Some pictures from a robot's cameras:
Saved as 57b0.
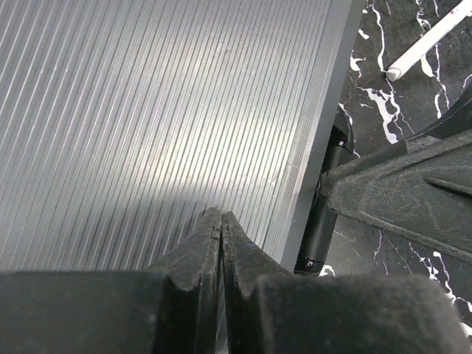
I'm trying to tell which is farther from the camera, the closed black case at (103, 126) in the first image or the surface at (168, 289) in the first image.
closed black case at (103, 126) in the first image

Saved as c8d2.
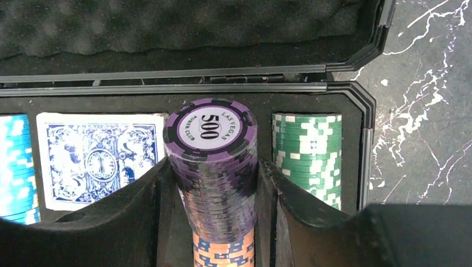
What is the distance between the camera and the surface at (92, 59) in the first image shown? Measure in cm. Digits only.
14.3

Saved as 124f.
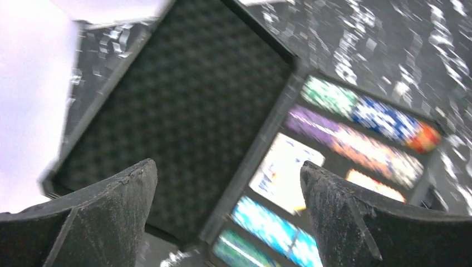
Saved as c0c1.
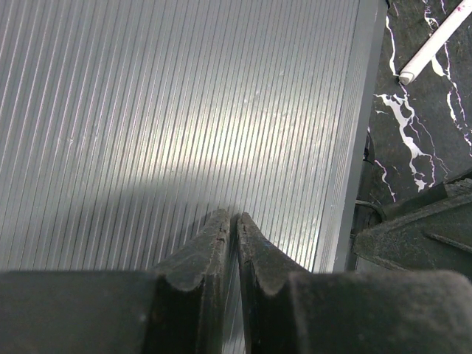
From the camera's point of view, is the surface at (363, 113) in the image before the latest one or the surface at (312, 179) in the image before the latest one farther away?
surface at (363, 113) in the image before the latest one

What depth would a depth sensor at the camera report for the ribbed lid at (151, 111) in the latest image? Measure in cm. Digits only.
14.5

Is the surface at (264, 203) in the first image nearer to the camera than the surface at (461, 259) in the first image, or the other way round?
surface at (461, 259) in the first image

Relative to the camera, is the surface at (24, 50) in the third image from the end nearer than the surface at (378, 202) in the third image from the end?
yes

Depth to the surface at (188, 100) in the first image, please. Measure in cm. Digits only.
15.0

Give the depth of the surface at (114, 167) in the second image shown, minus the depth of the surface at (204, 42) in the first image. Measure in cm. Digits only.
3.4

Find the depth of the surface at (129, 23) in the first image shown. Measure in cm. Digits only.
14.7

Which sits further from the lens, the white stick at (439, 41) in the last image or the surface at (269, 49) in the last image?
white stick at (439, 41) in the last image

